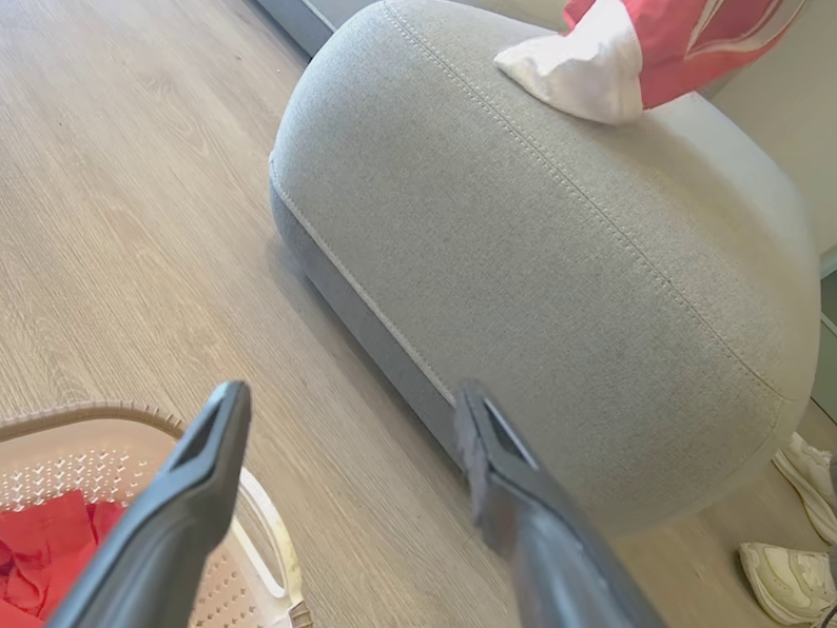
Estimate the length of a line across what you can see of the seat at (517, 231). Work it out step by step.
Actual size ≈ 57.1 cm
Opposite edges: (304, 71), (789, 435)
Size in the image = √((789 - 304)² + (435 - 71)²) = 606 px
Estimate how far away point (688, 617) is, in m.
0.687
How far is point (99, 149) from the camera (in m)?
0.677
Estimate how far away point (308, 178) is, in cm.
57.0
